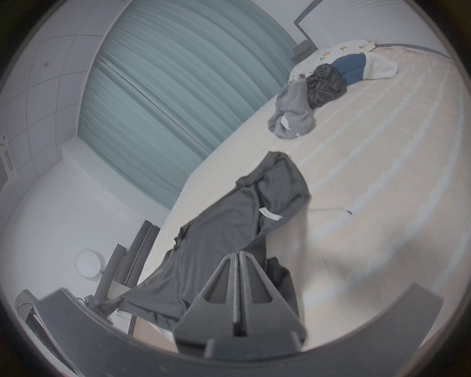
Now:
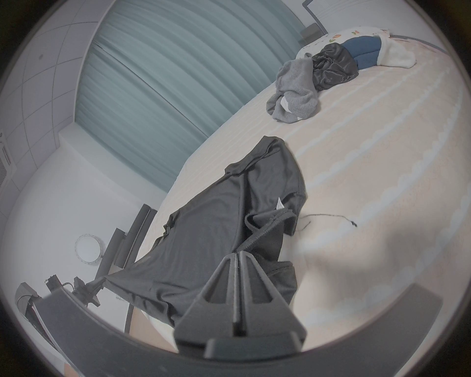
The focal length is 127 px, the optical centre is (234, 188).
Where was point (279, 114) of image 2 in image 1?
[279, 131]
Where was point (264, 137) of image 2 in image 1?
[269, 152]
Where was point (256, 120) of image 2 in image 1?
[258, 137]
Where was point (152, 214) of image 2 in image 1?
[154, 230]
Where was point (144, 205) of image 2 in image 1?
[146, 222]
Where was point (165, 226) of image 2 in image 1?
[175, 238]
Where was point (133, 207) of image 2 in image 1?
[134, 223]
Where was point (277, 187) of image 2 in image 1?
[285, 192]
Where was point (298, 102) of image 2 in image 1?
[297, 121]
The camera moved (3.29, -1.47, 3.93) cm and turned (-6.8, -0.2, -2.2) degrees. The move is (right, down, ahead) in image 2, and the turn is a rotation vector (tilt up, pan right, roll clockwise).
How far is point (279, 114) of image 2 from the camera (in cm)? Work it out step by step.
Same point in image 1: (279, 131)
Lens distortion: too large to triangulate
Depth ≈ 30.7 cm
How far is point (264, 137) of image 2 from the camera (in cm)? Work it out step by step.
Same point in image 1: (269, 152)
Lens distortion: small
Without the rotation = (269, 152) rotated by (6.8, 0.2, 2.2) degrees = (273, 136)
Shift in x = 273 − 264 = 9 px, too small to triangulate
Depth ≈ 30.8 cm
